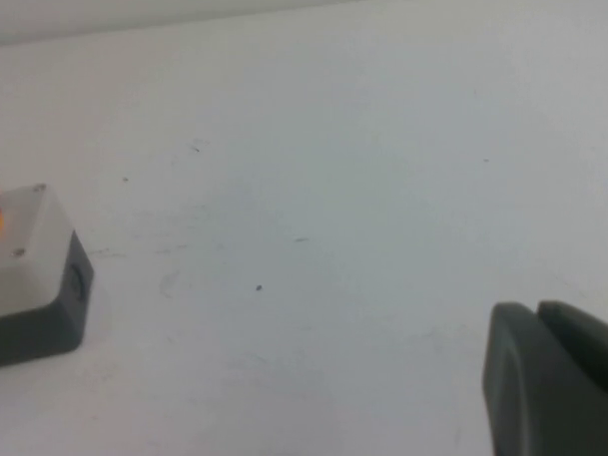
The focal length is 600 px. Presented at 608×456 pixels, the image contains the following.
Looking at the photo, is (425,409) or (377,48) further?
(377,48)

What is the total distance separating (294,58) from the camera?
0.557m

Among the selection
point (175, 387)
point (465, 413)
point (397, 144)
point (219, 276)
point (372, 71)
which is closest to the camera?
point (465, 413)

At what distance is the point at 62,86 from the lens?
22.95 inches

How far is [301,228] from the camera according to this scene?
0.370 meters

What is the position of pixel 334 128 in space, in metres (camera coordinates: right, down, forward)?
(0.023, -0.075, 0.453)

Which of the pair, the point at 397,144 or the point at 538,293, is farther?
the point at 397,144

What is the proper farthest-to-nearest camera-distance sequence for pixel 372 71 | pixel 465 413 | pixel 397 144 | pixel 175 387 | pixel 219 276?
pixel 372 71 → pixel 397 144 → pixel 219 276 → pixel 175 387 → pixel 465 413

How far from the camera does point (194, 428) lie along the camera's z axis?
0.902 ft

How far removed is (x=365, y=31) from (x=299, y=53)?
0.071 m

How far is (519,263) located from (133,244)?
230 millimetres

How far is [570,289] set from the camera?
30.0cm

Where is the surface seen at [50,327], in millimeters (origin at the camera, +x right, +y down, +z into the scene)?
(-133, 52, 317)

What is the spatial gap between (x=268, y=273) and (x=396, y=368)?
0.098 m

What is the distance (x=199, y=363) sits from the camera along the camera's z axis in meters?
0.303

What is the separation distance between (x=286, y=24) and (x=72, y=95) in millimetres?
222

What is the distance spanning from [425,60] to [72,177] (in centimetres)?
30.2

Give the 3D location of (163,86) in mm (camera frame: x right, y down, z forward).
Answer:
(-127, -129, 549)

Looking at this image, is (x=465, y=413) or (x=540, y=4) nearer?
(x=465, y=413)

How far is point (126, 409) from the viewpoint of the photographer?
0.290m

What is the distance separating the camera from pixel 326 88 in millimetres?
502

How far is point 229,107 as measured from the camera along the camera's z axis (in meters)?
0.501

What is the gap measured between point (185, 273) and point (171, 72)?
28.2 cm
